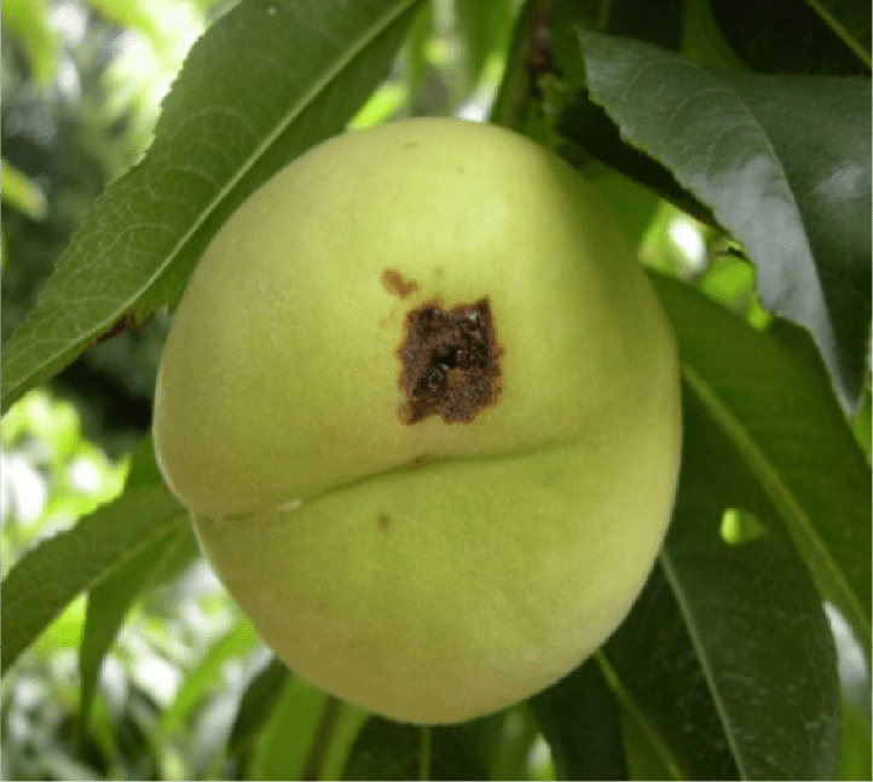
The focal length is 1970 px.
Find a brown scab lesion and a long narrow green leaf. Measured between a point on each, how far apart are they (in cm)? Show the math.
Brown scab lesion: at (449, 363), depth ≈ 18.6 cm
Long narrow green leaf: at (762, 177), depth ≈ 18.3 cm
Difference across the image ≈ 3.4 cm
Depth difference = 18.6 − 18.3 = 0.3 cm
Straight-line distance = √(difference across the image² + depth difference²) = √(3.4² + 0.3²) = 3.4 cm
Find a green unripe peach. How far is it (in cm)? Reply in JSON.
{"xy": [425, 418], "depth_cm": 18.7}
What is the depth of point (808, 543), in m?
0.248
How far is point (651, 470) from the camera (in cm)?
19.8
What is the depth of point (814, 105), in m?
0.194
